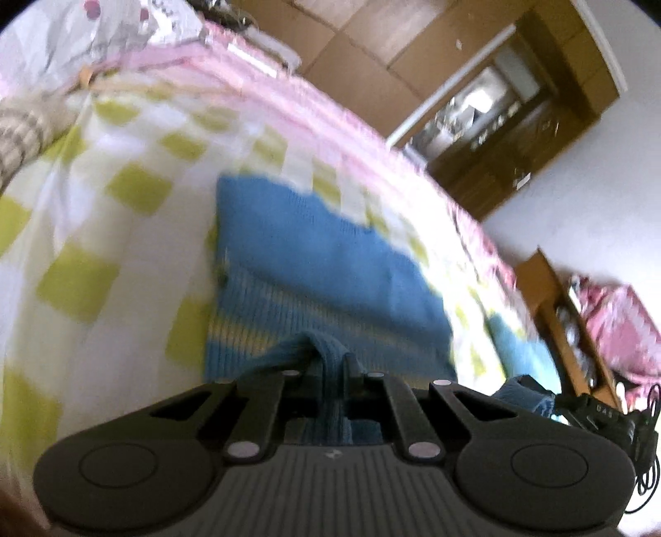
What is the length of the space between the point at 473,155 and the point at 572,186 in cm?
134.8

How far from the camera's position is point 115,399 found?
14.6cm

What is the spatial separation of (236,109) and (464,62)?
215.5 cm

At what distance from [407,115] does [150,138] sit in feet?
7.420

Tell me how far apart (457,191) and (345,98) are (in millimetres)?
1616

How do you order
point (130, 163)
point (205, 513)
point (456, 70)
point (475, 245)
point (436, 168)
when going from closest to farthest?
1. point (205, 513)
2. point (130, 163)
3. point (475, 245)
4. point (456, 70)
5. point (436, 168)

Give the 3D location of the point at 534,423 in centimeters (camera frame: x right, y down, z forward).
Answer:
(5.2, 3.5, 6.1)

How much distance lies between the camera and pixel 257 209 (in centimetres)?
31.4

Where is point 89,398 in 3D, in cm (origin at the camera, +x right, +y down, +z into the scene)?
(-14.7, 6.8, 13.4)

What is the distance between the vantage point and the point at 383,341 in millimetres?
346

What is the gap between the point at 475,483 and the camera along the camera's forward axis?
4.6 centimetres

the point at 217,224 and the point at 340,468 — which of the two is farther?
the point at 217,224

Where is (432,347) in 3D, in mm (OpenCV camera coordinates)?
(137, 84, 402)

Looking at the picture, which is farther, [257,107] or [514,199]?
[514,199]

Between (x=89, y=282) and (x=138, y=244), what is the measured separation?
55 mm

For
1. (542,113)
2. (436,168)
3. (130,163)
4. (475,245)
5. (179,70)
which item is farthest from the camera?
(436,168)

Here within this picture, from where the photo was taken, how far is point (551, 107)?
7.012 ft

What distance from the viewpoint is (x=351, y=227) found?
0.442 meters

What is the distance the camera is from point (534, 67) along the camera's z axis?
6.818 ft

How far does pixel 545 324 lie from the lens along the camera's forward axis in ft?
4.694

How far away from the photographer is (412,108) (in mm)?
2025

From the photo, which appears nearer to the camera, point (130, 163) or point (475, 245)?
point (130, 163)

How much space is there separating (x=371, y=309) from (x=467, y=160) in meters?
3.456
